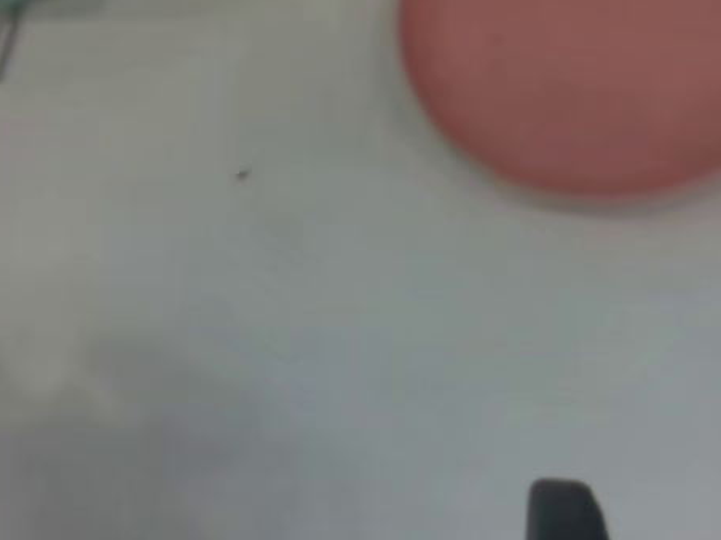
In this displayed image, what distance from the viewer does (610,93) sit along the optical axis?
0.466 meters

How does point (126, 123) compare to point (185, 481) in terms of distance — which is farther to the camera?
point (126, 123)

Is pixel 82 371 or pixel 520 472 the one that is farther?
pixel 82 371

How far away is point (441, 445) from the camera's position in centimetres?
43.5

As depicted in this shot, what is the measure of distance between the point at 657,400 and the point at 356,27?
0.246m

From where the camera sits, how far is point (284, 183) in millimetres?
497

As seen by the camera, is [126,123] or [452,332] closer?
[452,332]

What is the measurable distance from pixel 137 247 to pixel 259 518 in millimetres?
156

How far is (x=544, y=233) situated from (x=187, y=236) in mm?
181

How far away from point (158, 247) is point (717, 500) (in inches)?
11.53

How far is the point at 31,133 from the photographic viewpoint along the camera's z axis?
545 millimetres

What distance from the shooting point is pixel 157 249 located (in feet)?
1.651

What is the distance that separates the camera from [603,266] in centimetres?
44.4

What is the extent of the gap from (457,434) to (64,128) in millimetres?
276

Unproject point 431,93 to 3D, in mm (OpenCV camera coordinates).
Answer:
(35, -88, 484)

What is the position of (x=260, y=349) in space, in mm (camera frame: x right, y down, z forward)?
(-48, 39, 472)

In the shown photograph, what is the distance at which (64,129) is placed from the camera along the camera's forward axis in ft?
1.773

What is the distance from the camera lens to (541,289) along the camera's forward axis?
0.447 metres

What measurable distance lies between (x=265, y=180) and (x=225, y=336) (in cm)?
8.4

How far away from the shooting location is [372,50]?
0.510 metres

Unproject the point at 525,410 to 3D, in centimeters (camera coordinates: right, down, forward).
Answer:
(7.4, 6.3, 43.1)
